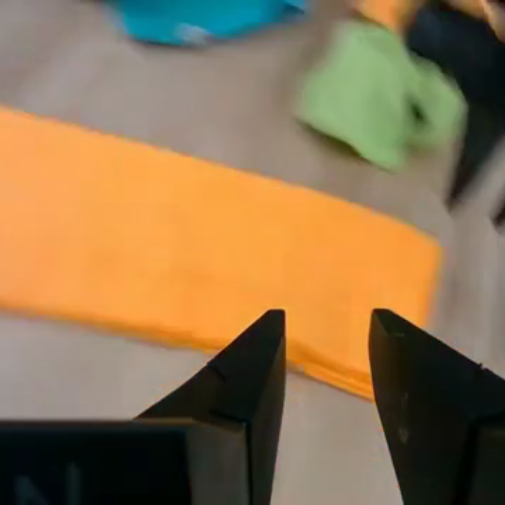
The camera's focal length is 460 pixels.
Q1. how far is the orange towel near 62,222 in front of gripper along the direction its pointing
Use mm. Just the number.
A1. 215

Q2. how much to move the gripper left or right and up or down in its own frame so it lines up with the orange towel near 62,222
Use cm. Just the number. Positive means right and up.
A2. (-17.1, -3.2)

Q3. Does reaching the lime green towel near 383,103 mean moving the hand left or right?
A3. right

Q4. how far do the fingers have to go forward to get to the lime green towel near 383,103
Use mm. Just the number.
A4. 355

